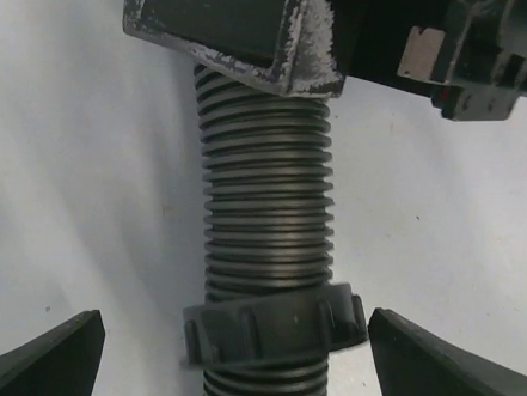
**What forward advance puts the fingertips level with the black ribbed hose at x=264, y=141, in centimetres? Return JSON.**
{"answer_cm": 2.2}

